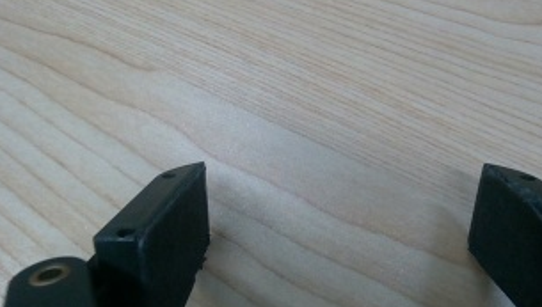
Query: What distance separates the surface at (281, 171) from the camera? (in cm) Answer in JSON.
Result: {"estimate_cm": 11.5}
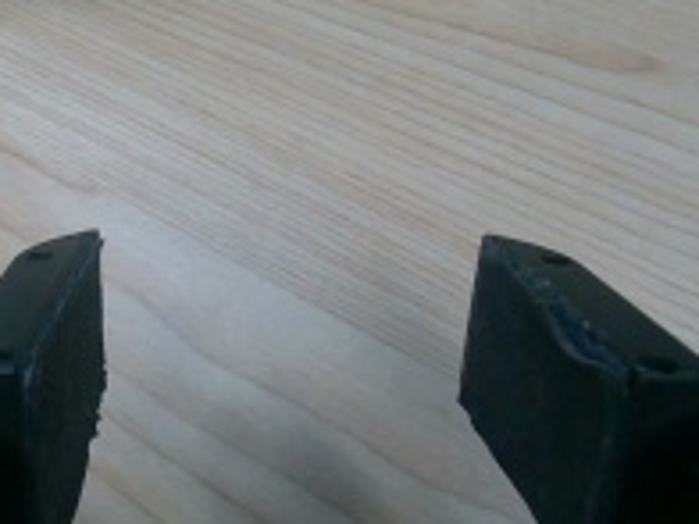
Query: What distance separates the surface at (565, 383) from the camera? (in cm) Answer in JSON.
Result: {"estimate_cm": 8.1}
